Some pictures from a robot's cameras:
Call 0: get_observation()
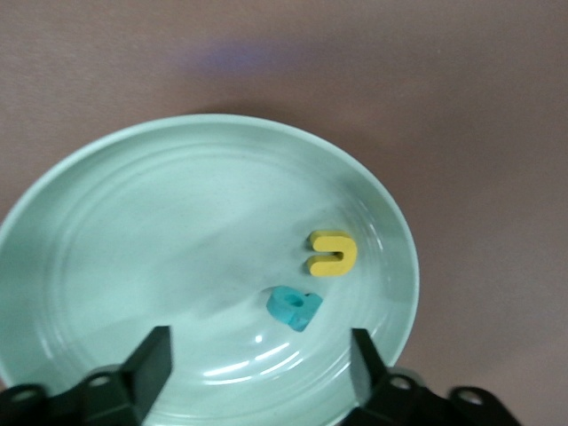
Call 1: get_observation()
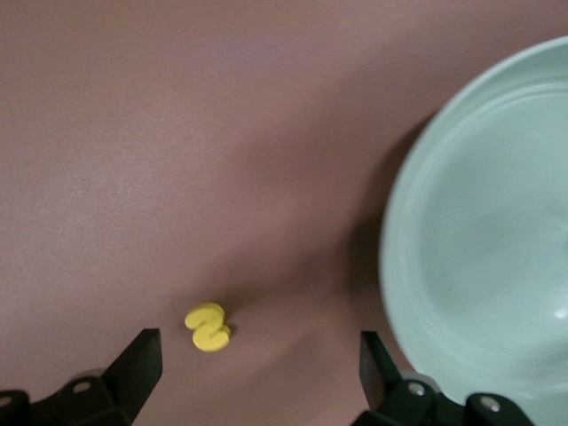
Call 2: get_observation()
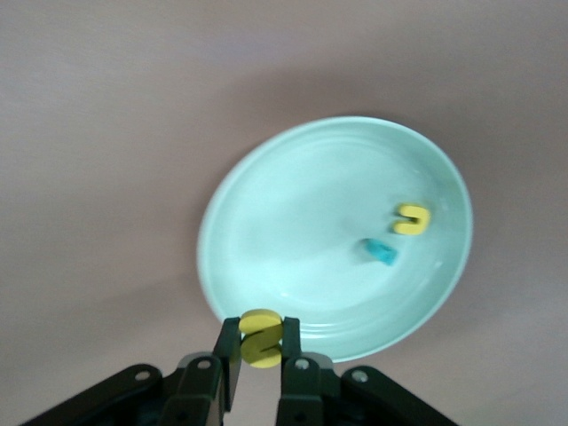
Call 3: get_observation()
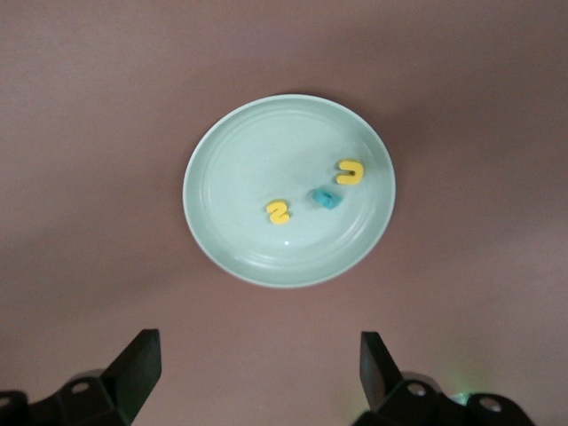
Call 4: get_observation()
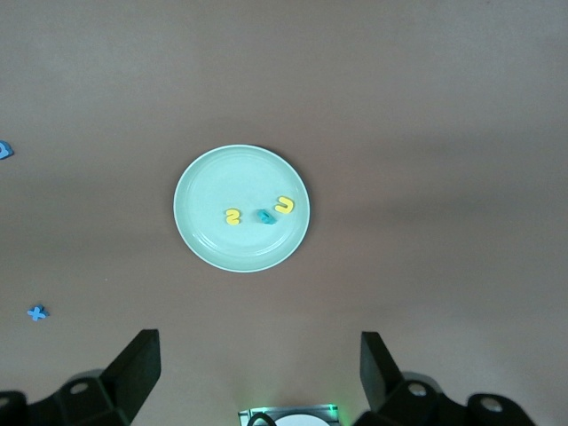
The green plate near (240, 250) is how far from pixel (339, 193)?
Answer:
Approximately 7.0 inches.
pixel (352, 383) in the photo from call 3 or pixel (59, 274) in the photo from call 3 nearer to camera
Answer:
Pixel (59, 274) in the photo from call 3.
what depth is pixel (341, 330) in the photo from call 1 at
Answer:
Approximately 7.7 inches.
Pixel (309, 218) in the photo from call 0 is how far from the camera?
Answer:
Approximately 6.9 inches.
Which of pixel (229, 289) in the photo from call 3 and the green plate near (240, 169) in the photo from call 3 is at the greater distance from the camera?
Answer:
Pixel (229, 289) in the photo from call 3.
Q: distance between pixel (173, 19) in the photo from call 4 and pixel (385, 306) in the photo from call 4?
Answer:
Approximately 21.2 inches.
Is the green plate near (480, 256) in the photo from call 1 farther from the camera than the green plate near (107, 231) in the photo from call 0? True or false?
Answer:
True.
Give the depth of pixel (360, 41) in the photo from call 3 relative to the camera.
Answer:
Approximately 11.1 inches.
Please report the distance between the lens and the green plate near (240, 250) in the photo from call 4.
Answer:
Approximately 21.4 inches.
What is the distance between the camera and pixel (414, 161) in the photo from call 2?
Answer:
Approximately 9.5 inches.
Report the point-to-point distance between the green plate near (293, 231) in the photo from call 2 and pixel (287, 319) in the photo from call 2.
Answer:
Approximately 4.3 inches.
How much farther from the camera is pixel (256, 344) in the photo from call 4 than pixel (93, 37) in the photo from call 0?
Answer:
19.1 inches.
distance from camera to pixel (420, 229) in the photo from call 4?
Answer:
Approximately 21.3 inches.
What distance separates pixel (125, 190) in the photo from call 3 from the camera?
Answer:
Approximately 13.1 inches.
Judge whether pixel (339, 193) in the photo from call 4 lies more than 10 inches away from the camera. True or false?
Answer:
True.
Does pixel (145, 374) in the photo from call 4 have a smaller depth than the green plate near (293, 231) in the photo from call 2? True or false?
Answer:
True.
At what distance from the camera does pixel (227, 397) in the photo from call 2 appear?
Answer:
Approximately 5.0 inches.
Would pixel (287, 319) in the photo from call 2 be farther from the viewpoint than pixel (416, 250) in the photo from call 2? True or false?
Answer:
False.
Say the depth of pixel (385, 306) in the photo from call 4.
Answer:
Approximately 23.3 inches.
